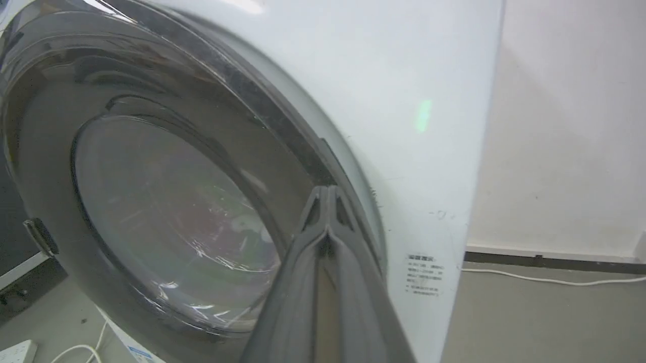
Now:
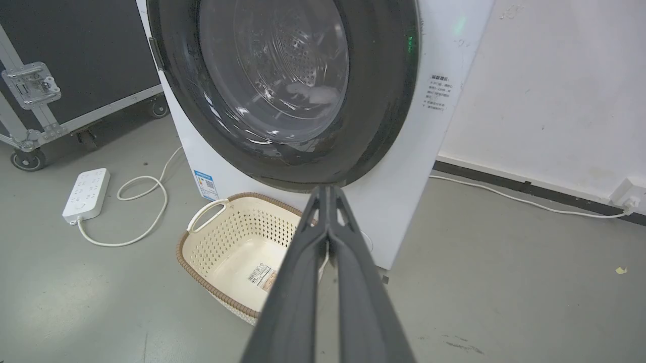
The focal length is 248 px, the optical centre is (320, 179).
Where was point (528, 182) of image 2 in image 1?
[539, 256]
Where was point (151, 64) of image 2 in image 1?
hidden
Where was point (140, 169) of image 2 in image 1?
[77, 329]
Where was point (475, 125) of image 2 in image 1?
hidden
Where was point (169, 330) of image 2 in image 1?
out of view
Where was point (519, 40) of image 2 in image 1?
hidden
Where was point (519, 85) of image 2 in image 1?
[496, 160]
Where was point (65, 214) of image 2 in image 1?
out of view
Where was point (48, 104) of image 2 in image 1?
out of view
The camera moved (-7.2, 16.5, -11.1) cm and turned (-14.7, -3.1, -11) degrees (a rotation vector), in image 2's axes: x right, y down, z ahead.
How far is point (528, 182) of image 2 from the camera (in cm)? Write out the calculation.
In image 1: (539, 256)
Lens distortion: too large to triangulate
Estimated depth: about 86.4 cm
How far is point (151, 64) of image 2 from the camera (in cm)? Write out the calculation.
In image 1: hidden, so can't triangulate
Estimated depth: about 111.7 cm
